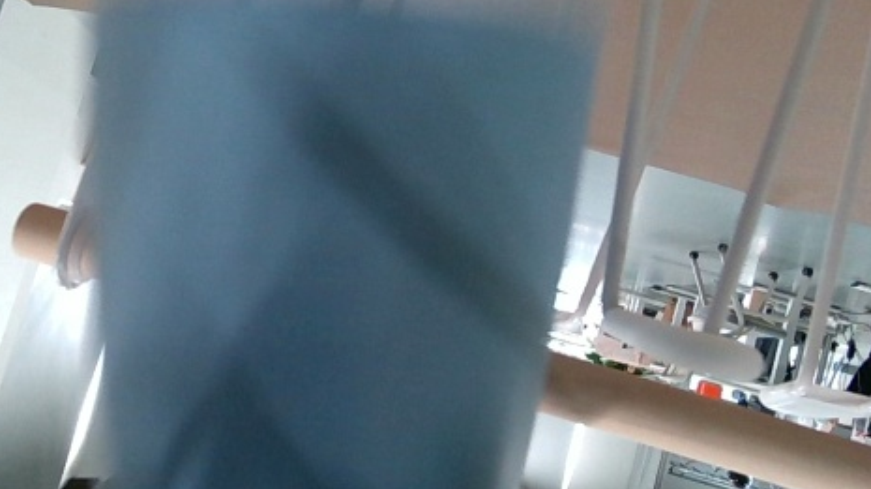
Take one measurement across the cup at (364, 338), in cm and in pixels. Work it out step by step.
Physical span ≈ 7.2 cm
Edge pixels: (103, 332), (545, 343)
Span in the image = √((545 − 103)² + (343 − 332)²) = 442 px
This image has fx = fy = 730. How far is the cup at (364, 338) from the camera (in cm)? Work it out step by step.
Depth = focal length × physical span / span in the image = 730 × 7.2 / 442 = 11.9 cm
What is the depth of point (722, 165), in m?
0.506
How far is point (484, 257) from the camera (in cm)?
11.0
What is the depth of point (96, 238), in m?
0.119
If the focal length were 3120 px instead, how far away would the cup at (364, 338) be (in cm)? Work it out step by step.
Depth = focal length × physical span / span in the image = 3120 × 7.2 / 442 = 50.8 cm
